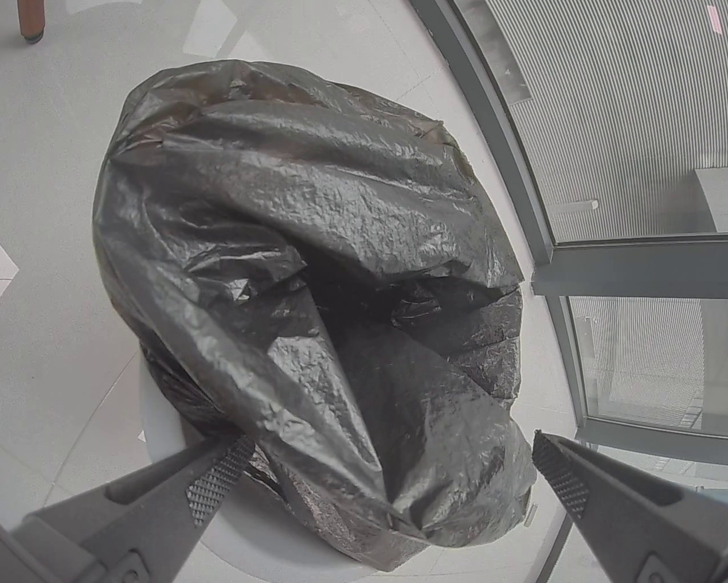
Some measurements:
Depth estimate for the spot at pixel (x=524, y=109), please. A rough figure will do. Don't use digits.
five hundred ninety-nine millimetres
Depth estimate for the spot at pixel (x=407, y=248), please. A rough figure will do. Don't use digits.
ninety-three millimetres
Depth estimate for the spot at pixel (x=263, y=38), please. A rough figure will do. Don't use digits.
two hundred ninety-eight millimetres
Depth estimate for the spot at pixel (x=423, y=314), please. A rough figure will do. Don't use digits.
two hundred fourteen millimetres
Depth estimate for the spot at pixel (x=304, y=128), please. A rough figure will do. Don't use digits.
seventy-four millimetres
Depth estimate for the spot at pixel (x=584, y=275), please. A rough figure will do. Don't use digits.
seven hundred twenty-six millimetres
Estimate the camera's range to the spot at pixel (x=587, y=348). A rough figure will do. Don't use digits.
one thousand one hundred ten millimetres
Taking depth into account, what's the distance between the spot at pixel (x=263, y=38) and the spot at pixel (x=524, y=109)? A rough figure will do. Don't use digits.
six hundred thirteen millimetres
